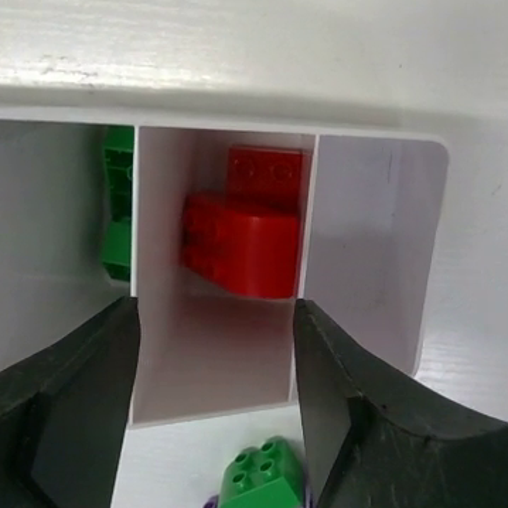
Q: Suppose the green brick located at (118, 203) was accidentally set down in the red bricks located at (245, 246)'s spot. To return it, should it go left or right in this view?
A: left
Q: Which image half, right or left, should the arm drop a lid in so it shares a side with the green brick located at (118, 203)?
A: left
